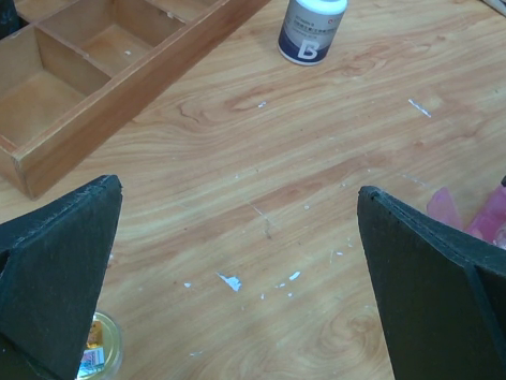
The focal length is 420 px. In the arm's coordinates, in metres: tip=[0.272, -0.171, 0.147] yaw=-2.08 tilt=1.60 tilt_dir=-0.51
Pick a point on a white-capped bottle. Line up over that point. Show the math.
White-capped bottle: at (317, 5)
Spot straight below the gripper: (203, 317)
Error right in the image: about 0.073 m
Error up in the image: about 0.240 m
Image right, in the arm's axes = (cos(yaw), sin(yaw)) = (cos(-2.08), sin(-2.08)) = (-0.487, -0.873)
Image up, in the arm's axes = (-sin(yaw), cos(yaw)) = (0.873, -0.487)
Move = error right * image right + error up * image up = 0.073 * (-0.487, -0.873) + 0.240 * (0.873, -0.487) = (0.174, -0.181) m
New position = tip + move = (0.272, -0.171) + (0.174, -0.181) = (0.446, -0.352) m
Length of the move = sqrt(0.174^2 + (-0.181)^2) = 0.251 m
Already lined up (within 0.02 m)? 0.251 >= 0.02, so no
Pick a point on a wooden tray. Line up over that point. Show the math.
Wooden tray: at (103, 43)
Spot straight below the gripper: (203, 317)
Error right in the image: about -0.109 m
Error up in the image: about 0.224 m
Image right, in the arm's axes = (cos(yaw), sin(yaw)) = (cos(-2.08), sin(-2.08)) = (-0.487, -0.873)
Image up, in the arm's axes = (-sin(yaw), cos(yaw)) = (0.873, -0.487)
Move = error right * image right + error up * image up = -0.109 * (-0.487, -0.873) + 0.224 * (0.873, -0.487) = (0.249, -0.014) m
New position = tip + move = (0.272, -0.171) + (0.249, -0.014) = (0.521, -0.185) m
Length of the move = sqrt(0.249^2 + (-0.014)^2) = 0.249 m
Already lined up (within 0.02 m)? 0.249 >= 0.02, so no
